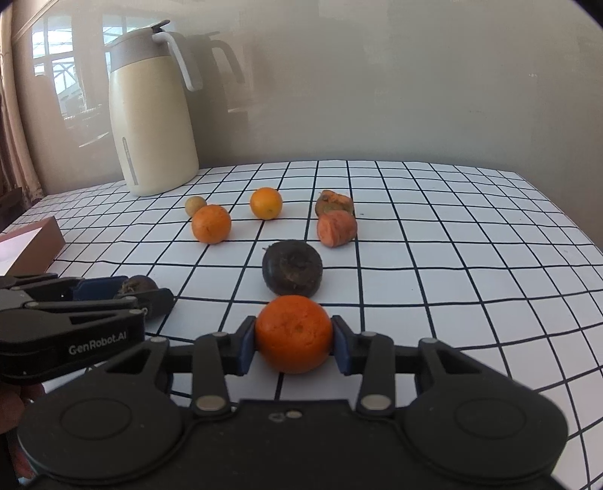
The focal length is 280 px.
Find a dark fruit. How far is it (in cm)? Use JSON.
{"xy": [292, 266], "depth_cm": 18.8}
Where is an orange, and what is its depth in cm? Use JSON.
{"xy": [294, 330], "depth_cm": 11.9}
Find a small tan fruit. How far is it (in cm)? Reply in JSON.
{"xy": [191, 201], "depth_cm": 30.0}
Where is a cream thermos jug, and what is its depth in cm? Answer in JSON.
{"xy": [151, 128], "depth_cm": 33.8}
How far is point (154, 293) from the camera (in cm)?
17.5
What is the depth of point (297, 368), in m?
0.120
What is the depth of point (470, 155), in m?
0.410
